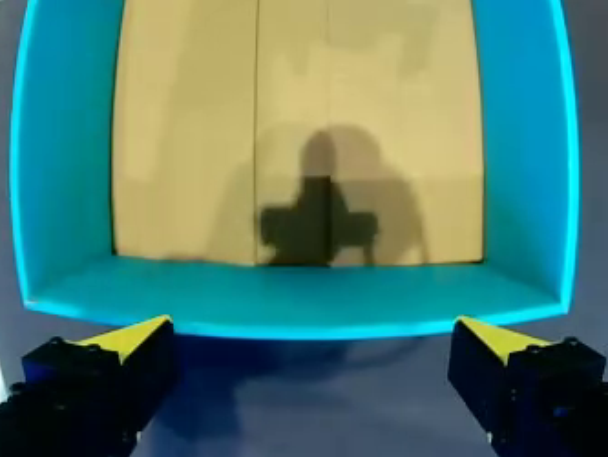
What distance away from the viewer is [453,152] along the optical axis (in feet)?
1.085

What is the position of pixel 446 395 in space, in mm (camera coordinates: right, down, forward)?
(149, 184, 369)

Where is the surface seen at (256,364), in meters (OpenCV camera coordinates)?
(-0.047, 0.137, 0.368)

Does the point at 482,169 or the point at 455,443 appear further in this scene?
the point at 455,443

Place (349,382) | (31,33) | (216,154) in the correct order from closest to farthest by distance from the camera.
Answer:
(31,33) → (216,154) → (349,382)

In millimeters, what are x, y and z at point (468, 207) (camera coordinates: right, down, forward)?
(152, -17, 337)

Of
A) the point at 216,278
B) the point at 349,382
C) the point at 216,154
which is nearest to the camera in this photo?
the point at 216,278

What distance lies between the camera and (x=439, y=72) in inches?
12.60

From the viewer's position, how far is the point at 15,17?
320mm

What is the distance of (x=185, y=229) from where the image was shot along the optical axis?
0.347 meters

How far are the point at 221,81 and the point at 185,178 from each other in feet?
0.310

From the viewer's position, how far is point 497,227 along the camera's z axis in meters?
0.312

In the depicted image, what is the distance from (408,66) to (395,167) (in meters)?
0.094

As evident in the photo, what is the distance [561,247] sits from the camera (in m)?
0.209

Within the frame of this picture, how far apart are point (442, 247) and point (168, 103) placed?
11.32 inches

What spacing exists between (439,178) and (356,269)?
0.364 feet

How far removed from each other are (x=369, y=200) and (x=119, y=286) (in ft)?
0.725

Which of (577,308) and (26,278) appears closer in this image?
(26,278)

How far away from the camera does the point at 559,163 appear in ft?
0.679

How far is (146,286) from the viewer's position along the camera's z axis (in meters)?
0.273

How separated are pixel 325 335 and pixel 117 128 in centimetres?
27.5

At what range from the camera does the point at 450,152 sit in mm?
331
